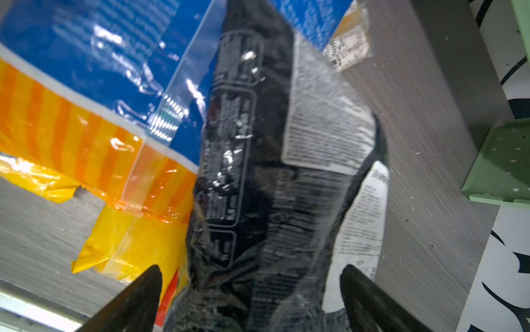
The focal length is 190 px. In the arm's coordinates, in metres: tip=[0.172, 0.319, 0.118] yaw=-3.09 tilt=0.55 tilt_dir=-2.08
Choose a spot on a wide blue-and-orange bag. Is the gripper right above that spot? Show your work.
Wide blue-and-orange bag: at (86, 57)
Going straight down, the gripper lands at: (251, 274)
Gap right in the image ≈ -0.072 m
Gap up in the image ≈ 0.096 m
Image right, in the arm's axes = (cos(yaw), sin(yaw)) = (cos(-3.09), sin(-3.09)) = (-0.999, -0.052)
Image up, in the arm's axes = (-sin(yaw), cos(yaw)) = (0.052, -0.999)
Move = gap right × image right + gap up × image up = -0.072 × (-0.999, -0.052) + 0.096 × (0.052, -0.999) = (0.077, -0.092) m
Goal = tip + move = (0.172, 0.319) + (0.077, -0.092) = (0.249, 0.227) m
Distance to move = √(0.077² + (-0.092)²) = 0.120 m
Lined up (within 0.02 m)? 0.120 ≥ 0.02, so no
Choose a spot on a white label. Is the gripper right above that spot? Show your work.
White label: at (326, 116)
Going straight down, the gripper lands at: (251, 274)
Gap right in the image ≈ 0.039 m
Gap up in the image ≈ 0.075 m
Image right, in the arm's axes = (cos(yaw), sin(yaw)) = (cos(-3.09), sin(-3.09)) = (-0.999, -0.052)
Image up, in the arm's axes = (-sin(yaw), cos(yaw)) = (0.052, -0.999)
Move = gap right × image right + gap up × image up = 0.039 × (-0.999, -0.052) + 0.075 × (0.052, -0.999) = (-0.035, -0.077) m
Goal = tip + move = (0.172, 0.319) + (-0.035, -0.077) = (0.137, 0.242) m
Distance to move = √((-0.035)² + (-0.077)²) = 0.085 m
Lined up (within 0.02 m)? 0.085 ≥ 0.02, so no
